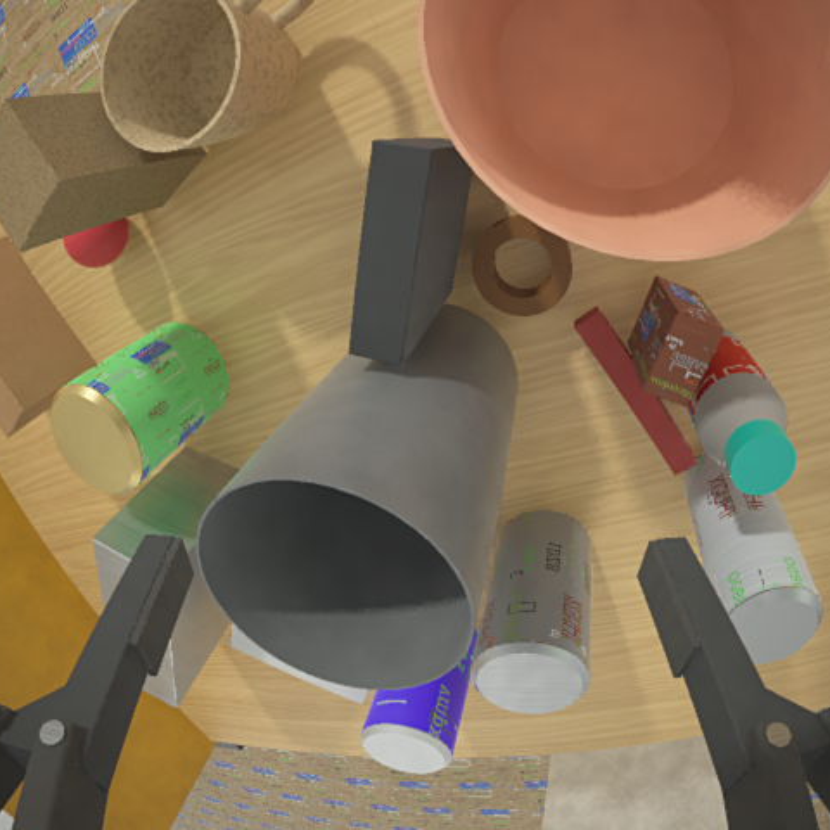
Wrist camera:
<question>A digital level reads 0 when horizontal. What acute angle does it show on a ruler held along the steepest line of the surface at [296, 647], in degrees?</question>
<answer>90°.</answer>
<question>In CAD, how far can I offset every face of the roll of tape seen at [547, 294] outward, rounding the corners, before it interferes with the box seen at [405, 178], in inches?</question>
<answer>0.4 in.</answer>
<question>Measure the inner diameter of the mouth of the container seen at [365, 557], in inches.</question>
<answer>4.0 in.</answer>
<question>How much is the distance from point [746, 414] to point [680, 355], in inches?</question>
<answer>1.6 in.</answer>
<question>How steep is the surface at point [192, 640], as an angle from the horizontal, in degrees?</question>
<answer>90°.</answer>
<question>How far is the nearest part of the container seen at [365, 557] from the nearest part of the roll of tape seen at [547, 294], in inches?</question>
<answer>0.6 in.</answer>
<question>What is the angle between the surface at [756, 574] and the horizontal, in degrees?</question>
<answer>90°.</answer>
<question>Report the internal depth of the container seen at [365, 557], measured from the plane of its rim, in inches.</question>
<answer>7.1 in.</answer>
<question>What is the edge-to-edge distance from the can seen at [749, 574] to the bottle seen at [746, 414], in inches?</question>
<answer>1.2 in.</answer>
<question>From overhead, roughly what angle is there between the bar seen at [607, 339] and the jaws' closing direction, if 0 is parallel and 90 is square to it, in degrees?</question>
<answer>49°.</answer>
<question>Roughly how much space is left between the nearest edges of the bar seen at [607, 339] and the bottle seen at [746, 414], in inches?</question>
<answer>0.6 in.</answer>
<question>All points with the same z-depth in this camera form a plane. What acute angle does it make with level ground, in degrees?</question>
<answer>31°.</answer>
